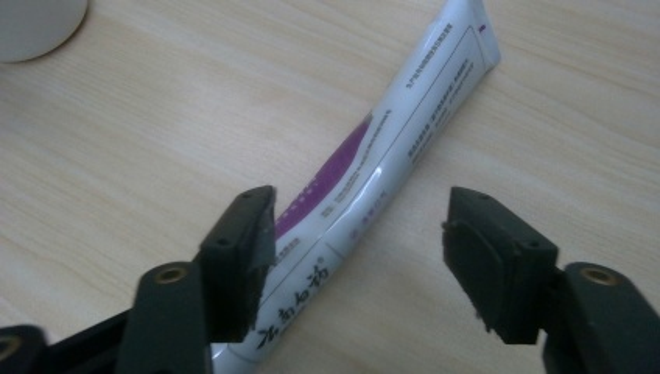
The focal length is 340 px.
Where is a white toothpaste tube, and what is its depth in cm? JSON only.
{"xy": [321, 225], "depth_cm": 13.1}
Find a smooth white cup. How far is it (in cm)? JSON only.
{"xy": [39, 22], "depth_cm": 16.3}
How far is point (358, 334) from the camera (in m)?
0.133
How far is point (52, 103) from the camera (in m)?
0.170
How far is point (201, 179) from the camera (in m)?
0.155
